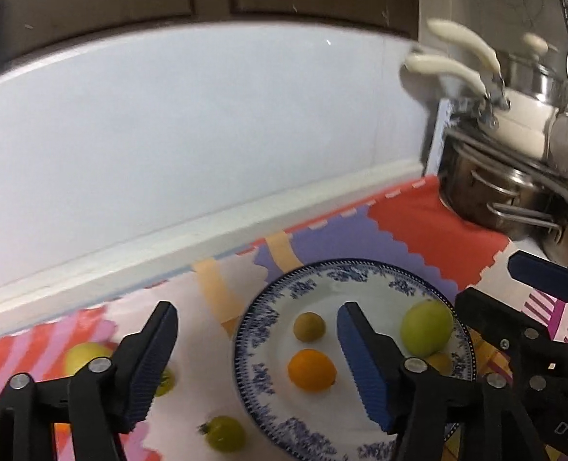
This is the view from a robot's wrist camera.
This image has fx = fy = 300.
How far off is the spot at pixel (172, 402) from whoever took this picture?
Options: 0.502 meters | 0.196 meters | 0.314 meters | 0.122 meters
0.196 meters
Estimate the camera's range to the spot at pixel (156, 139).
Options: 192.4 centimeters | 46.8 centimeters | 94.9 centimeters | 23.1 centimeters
23.1 centimeters
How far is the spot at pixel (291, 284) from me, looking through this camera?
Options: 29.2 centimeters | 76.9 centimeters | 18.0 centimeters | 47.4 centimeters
29.2 centimeters
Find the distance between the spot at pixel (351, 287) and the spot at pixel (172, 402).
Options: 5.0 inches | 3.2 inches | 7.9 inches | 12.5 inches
7.9 inches
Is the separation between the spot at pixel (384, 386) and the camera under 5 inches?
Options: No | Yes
Yes
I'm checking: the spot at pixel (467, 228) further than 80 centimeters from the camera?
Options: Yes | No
No
